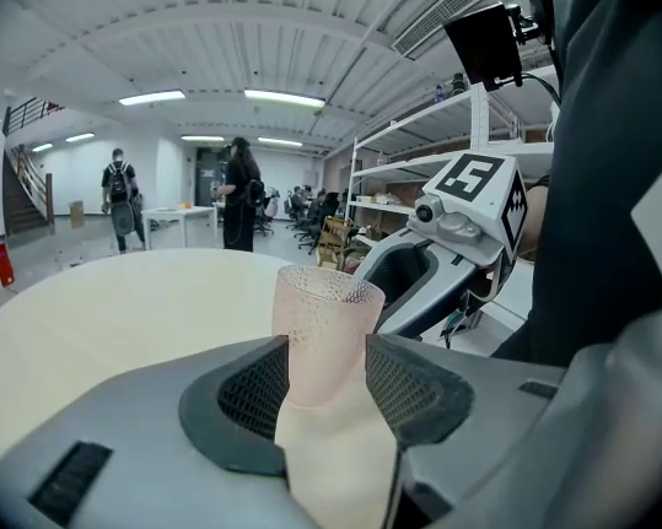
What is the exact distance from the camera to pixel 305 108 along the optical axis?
3.110 meters

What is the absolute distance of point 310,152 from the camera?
4844mm

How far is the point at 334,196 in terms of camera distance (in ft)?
10.452

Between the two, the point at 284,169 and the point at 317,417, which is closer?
the point at 317,417

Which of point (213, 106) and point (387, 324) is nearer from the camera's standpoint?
point (387, 324)

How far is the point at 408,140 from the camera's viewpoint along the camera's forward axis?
1.886m

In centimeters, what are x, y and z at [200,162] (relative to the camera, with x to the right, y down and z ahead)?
(-406.9, -309.4, 452.4)

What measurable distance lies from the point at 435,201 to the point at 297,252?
3.366 meters

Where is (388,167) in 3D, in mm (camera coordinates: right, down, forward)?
(613, -1008, 1743)

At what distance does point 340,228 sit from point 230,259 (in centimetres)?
219.8

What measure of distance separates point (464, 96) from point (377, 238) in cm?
162.9

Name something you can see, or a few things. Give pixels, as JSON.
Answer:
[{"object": "cup", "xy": [322, 333]}]

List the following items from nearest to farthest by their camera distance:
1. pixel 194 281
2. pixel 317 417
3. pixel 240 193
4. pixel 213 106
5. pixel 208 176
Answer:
pixel 317 417 → pixel 194 281 → pixel 240 193 → pixel 213 106 → pixel 208 176

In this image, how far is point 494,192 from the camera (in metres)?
0.111

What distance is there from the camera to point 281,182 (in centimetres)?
498.8

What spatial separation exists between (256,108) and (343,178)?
252.3cm

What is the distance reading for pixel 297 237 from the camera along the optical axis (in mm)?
4577

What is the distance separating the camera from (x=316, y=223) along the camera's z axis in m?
3.579
